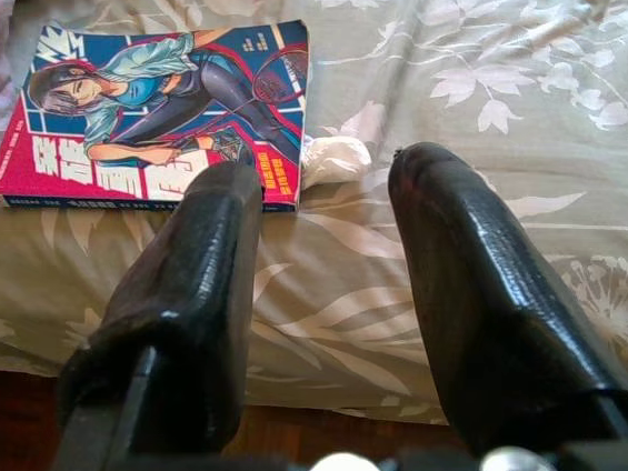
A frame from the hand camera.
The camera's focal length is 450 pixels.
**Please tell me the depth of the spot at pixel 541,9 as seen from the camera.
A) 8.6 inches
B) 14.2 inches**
B

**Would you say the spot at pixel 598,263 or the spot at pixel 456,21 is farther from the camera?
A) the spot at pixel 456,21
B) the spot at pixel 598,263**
A

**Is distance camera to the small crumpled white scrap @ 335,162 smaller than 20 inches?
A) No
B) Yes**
B

